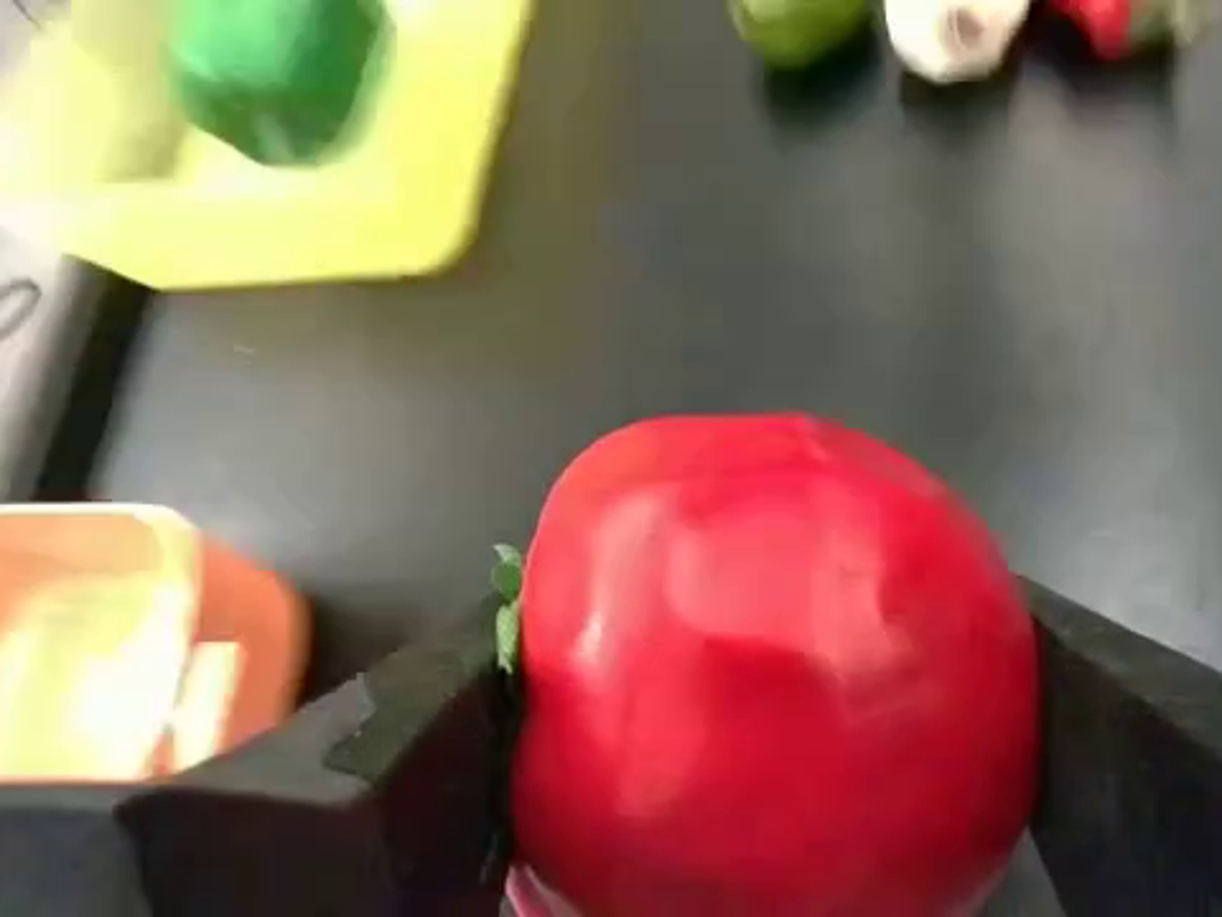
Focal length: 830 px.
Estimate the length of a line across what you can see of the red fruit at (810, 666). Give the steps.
True span ≈ 5.3 cm
Endpoints: (523, 666), (1034, 666)
Apparent span = 1034 - 523 = 511 px
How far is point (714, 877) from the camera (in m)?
0.074
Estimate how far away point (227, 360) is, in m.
0.332
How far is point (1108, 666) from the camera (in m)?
0.077
